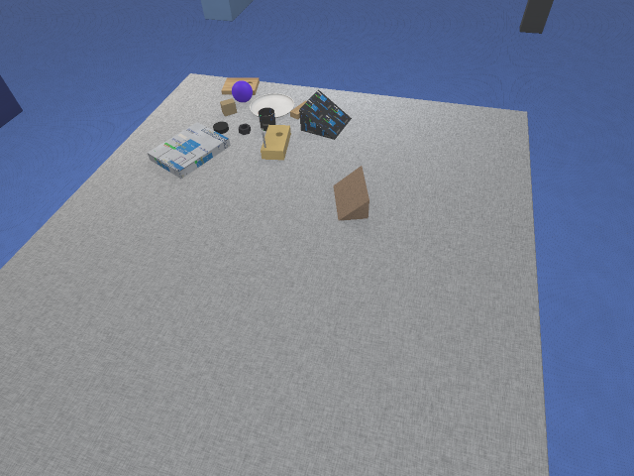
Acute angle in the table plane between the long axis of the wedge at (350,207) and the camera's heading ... 1°
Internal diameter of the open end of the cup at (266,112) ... 4.5 centimetres
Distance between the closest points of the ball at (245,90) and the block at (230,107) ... 1.8 centimetres
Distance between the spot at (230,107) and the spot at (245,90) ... 7.3 centimetres
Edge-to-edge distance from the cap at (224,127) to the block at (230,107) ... 4.7 centimetres
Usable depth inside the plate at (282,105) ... 0.8 centimetres
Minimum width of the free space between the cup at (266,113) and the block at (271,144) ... 1.2 centimetres
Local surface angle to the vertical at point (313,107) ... 58°
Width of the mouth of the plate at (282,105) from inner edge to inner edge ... 13.8 centimetres
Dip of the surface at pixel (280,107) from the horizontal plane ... 0°
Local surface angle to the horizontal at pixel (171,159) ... 1°
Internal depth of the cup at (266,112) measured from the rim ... 4.4 centimetres
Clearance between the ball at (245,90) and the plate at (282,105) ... 1.1 centimetres
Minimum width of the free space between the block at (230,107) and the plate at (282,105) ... 4.1 centimetres
